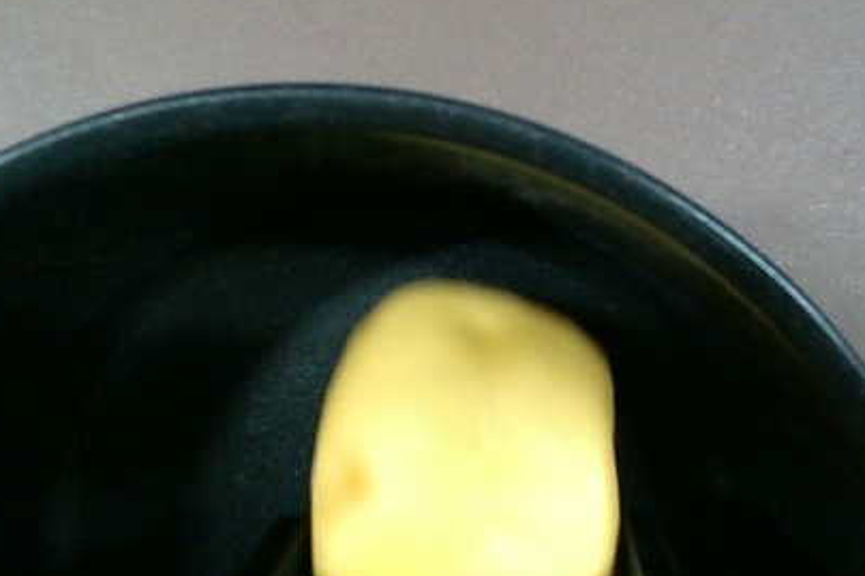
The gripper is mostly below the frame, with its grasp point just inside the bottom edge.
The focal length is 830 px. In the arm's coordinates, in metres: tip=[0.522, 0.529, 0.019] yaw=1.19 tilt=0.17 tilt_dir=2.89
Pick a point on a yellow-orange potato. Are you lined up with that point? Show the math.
Yellow-orange potato: pixel (459, 525)
Spot straight below the gripper: (468, 549)
Offset right in the image ~ 0.001 m
Offset up in the image ~ 0.016 m
Image right, in the arm's axes = (cos(yaw), sin(yaw)) = (cos(1.19), sin(1.19)) = (0.372, 0.928)
Image up, in the arm's axes = (-sin(yaw), cos(yaw)) = (-0.928, 0.372)
Move = offset right * image right + offset up * image up = 0.001 * (0.372, 0.928) + 0.016 * (-0.928, 0.372) = (-0.014, 0.007) m
Target = tip + move = (0.522, 0.529) + (-0.014, 0.007) = (0.508, 0.536) m
Distance to move = sqrt((-0.014)**2 + 0.007**2) = 0.016 m
Lined up (within 0.02 m)? 0.016 < 0.02, so yes
